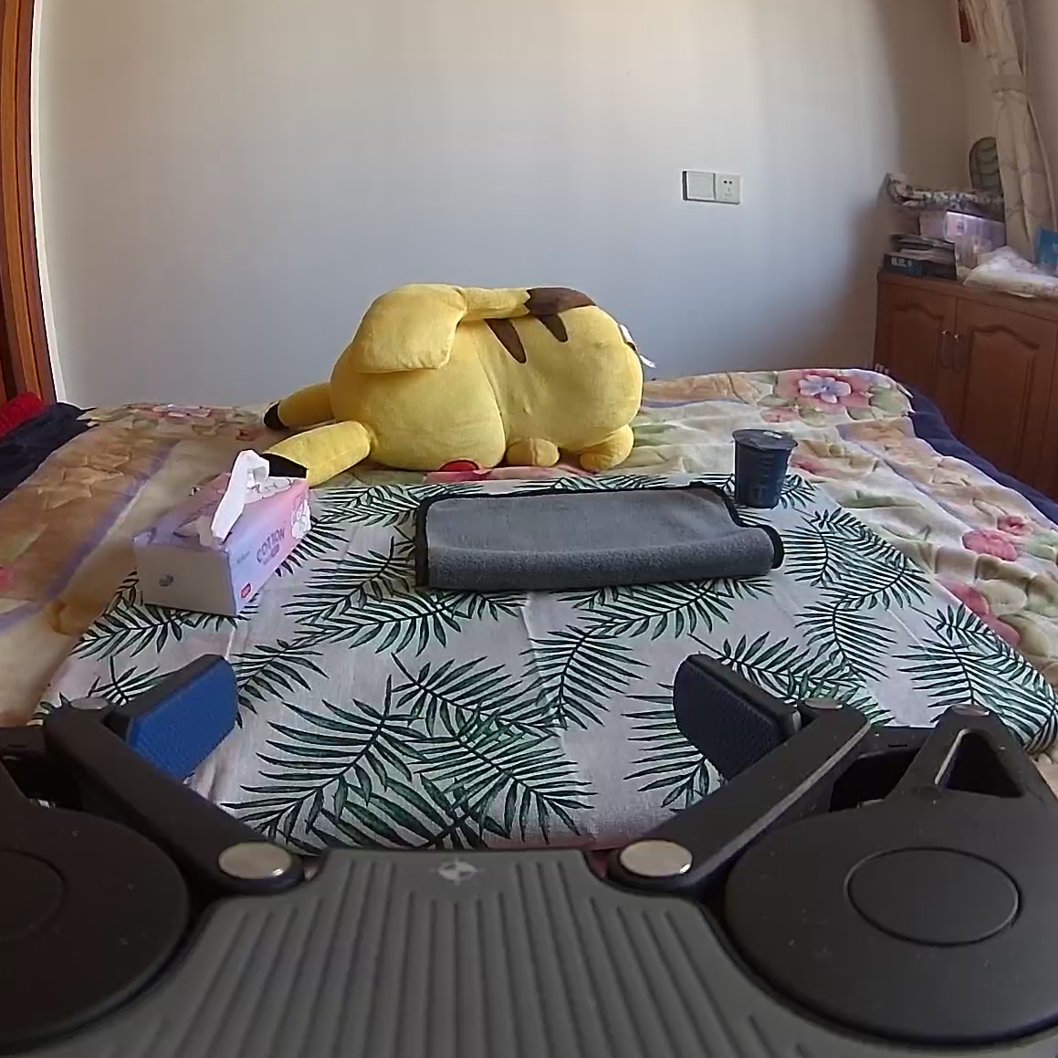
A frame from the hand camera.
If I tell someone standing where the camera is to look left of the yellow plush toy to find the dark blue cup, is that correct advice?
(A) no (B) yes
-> A
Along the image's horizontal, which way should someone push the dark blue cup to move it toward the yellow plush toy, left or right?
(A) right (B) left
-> B
